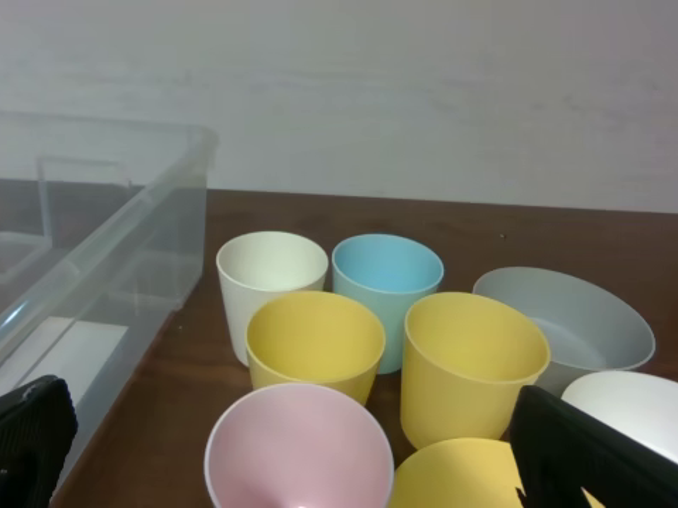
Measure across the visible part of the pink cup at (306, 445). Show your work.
True span ≈ 7.4 cm
Edge pixels: (208, 445), (389, 445)
Span in the image = 389 - 208 = 181 px
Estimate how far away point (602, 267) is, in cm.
47.3
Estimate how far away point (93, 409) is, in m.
0.281
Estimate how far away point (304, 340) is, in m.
0.289
